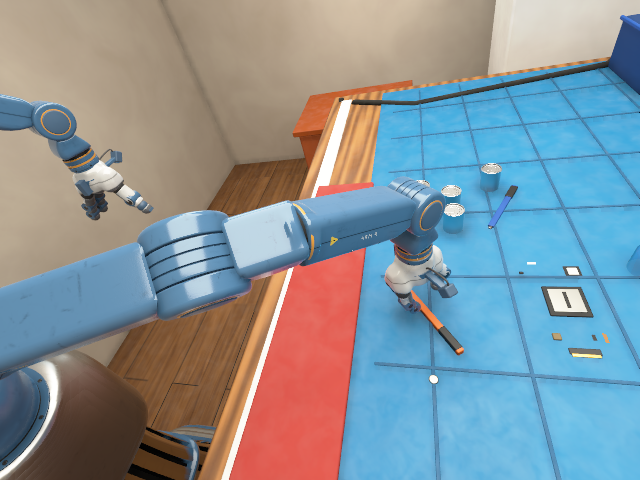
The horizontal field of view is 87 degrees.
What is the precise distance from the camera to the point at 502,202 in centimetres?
81.6

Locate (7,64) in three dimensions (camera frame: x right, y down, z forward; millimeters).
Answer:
(-1227, -689, 1325)

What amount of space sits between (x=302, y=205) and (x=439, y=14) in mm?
2119

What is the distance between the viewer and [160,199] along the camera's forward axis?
2095 millimetres

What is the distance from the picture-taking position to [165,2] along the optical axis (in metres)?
2.14

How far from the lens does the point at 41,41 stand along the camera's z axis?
1.45 meters

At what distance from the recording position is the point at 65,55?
1.55 metres

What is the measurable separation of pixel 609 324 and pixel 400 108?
3.264 feet

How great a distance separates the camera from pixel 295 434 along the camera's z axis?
1.785 ft

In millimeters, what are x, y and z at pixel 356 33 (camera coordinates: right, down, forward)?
(224, -1269, 2073)

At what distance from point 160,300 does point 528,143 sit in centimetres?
104.7

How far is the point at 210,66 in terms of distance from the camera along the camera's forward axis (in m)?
2.38

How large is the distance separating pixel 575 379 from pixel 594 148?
2.218ft

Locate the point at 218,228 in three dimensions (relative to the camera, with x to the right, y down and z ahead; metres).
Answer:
(-0.101, -0.011, 0.335)

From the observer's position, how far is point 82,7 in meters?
1.63

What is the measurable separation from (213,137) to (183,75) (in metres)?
0.47

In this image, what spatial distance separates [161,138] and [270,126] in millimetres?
836

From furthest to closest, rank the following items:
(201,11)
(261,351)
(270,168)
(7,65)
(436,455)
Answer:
(270,168) → (201,11) → (7,65) → (261,351) → (436,455)

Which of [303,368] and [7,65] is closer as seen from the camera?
[303,368]

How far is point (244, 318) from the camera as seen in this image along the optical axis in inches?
68.42

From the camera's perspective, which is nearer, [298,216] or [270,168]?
[298,216]

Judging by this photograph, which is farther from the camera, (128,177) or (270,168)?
(270,168)

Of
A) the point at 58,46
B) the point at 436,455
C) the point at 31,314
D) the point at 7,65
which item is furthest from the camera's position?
the point at 58,46
